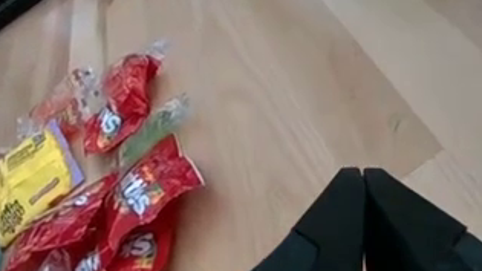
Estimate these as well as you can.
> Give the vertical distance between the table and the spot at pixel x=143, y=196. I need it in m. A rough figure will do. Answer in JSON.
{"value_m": 0.02}
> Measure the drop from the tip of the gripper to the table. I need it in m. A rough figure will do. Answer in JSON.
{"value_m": 0.11}
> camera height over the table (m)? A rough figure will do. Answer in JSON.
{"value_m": 0.19}
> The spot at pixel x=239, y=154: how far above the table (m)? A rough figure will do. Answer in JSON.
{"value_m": 0.00}
